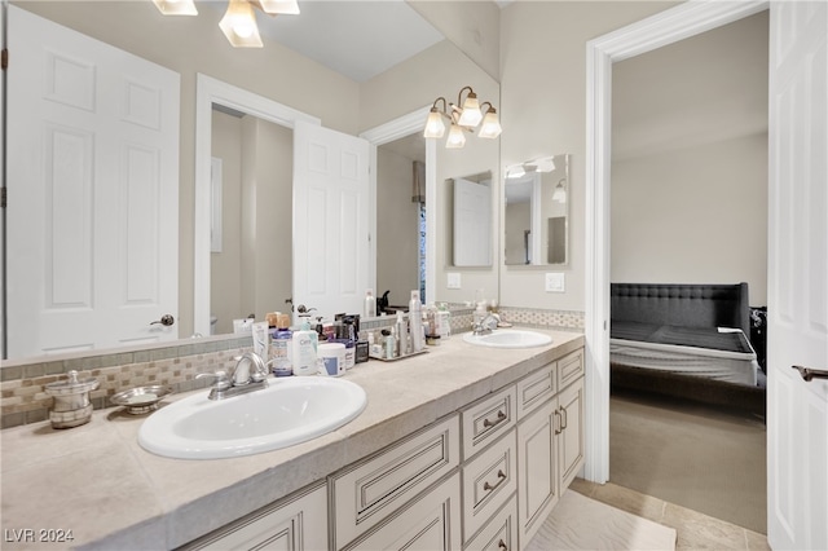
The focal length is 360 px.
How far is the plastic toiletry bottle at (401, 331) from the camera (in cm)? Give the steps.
Edge pixels: (400, 310), (403, 356)
Actual size: about 18.5 cm
Apparent size = sqrt((403 - 400)^2 + (356 - 310)^2) = 46 px
Depth = focal length * actual size / apparent size = 360 * 18.5 / 46 = 144.8 cm
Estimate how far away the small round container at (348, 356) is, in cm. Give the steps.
Edge pixels: (335, 339), (351, 368)
Actual size: about 11.7 cm
Apparent size = sqrt((351 - 335)^2 + (368 - 339)^2) = 33 px
Depth = focal length * actual size / apparent size = 360 * 11.7 / 33 = 127.6 cm
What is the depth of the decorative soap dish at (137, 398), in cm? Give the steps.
Edge pixels: (112, 403), (170, 388)
Actual size: about 14.2 cm
Apparent size = sqrt((170 - 112)^2 + (403 - 388)^2) = 60 px
Depth = focal length * actual size / apparent size = 360 * 14.2 / 60 = 85.2 cm
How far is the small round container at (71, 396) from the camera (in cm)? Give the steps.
Edge pixels: (71, 370), (71, 427)
Actual size: about 12.4 cm
Apparent size = 427 - 370 = 57 px
Depth = focal length * actual size / apparent size = 360 * 12.4 / 57 = 78.3 cm
